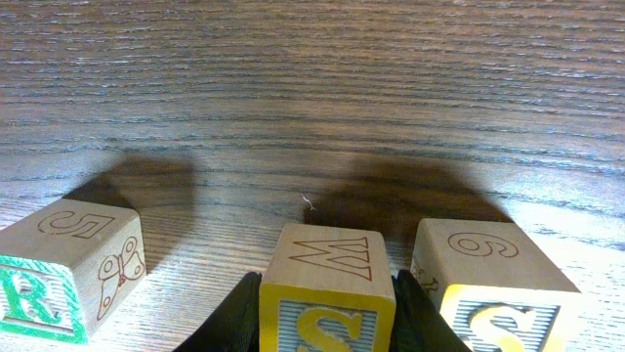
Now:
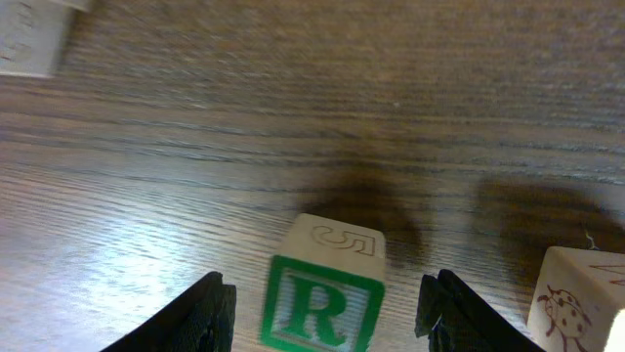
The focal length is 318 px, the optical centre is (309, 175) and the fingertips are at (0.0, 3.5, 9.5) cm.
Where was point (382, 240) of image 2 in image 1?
[131, 218]
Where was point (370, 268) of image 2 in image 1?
[69, 252]
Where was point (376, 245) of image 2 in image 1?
[108, 226]
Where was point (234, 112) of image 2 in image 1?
out of view
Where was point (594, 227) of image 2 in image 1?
[308, 190]
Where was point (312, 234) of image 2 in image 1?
[42, 221]
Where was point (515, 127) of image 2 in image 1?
[215, 101]
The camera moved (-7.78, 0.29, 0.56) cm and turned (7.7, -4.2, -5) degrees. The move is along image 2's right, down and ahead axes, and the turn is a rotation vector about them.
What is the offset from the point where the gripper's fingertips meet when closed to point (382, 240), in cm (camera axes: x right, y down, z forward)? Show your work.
Same point in image 1: (131, 218)
Lens distortion: small
Corrected for the turn = (131, 218) rotated by (-7.7, 4.2, 5) degrees = (152, 245)
Disparity in x = 152 - 382 = -230 px
Pixels from centre = 152 - 309 = -157 px
Depth = (focal length · move right - pixels from centre · move ahead) / disparity = (318 · (-7.78) - (-157) · 0.56) / (-230) = (-2474.04 - (-87.92)) / (-230) = -2386.12 / (-230) = 10.4 cm
Right of the camera = (x - centre x) · depth / focal length = (382 - 309) · 10.4 / 318 = 2.4 cm
Down from the camera = (y - centre y) · depth / focal length = (240 - 175) · 10.4 / 318 = 2.1 cm
Offset = (right, down, depth) - fingertips = (2.4, 2.1, 10.4) - (0.0, 3.5, 9.5) = (2.4, -1.4, 0.9) cm
Between the fingers? maybe
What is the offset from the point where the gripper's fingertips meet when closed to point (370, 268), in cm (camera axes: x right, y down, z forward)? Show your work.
Same point in image 1: (69, 252)
Lens distortion: small
Corrected for the turn = (69, 252) rotated by (-7.7, 4.2, 5) degrees = (88, 273)
Disparity in x = 88 - 370 = -282 px
Pixels from centre = 88 - 309 = -221 px
Depth = (focal length · move right - pixels from centre · move ahead) / disparity = (318 · (-7.78) - (-221) · 0.56) / (-282) = (-2474.04 - (-123.76)) / (-282) = -2350.28 / (-282) = 8.3 cm
Right of the camera = (x - centre x) · depth / focal length = (370 - 309) · 8.3 / 318 = 1.6 cm
Down from the camera = (y - centre y) · depth / focal length = (268 - 175) · 8.3 / 318 = 2.4 cm
Offset = (right, down, depth) - fingertips = (1.6, 2.4, 8.3) - (0.0, 3.5, 9.5) = (1.6, -1.1, -1.2) cm
Between the fingers? maybe
